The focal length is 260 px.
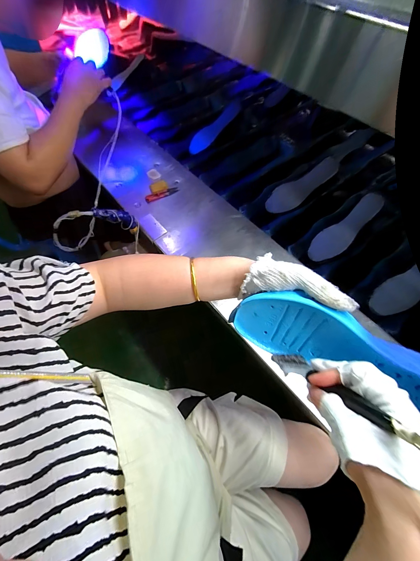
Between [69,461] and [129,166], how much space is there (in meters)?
0.868

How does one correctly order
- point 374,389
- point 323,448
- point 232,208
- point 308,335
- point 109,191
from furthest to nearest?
point 109,191 → point 232,208 → point 323,448 → point 308,335 → point 374,389

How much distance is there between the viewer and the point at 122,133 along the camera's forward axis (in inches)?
35.71

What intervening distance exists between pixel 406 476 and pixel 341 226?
1.992 ft

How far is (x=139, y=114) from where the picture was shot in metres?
1.078

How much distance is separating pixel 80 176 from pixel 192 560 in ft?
3.418

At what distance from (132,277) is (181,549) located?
0.257m

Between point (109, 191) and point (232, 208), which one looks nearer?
point (232, 208)

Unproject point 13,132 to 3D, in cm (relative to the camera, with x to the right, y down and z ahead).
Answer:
(-44.0, -33.2, 57.5)

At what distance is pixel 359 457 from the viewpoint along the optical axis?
18.5 centimetres

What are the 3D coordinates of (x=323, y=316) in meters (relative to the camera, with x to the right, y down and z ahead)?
(0.127, 0.040, 0.287)

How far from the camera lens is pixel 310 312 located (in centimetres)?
29.5

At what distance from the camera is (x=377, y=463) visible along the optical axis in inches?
7.17

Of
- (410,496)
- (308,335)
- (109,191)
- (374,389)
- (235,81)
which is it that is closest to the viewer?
(410,496)

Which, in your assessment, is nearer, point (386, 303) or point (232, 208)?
point (386, 303)

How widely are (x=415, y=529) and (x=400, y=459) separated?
38mm

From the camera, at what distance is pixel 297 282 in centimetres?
28.7

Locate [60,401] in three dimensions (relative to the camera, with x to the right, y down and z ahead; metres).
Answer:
(-0.105, 0.085, 0.181)

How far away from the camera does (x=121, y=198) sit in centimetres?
77.6

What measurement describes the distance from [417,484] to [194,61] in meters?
1.781

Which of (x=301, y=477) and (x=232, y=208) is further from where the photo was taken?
(x=232, y=208)

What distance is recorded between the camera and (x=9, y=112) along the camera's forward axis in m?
0.577

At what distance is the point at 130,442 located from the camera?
208mm
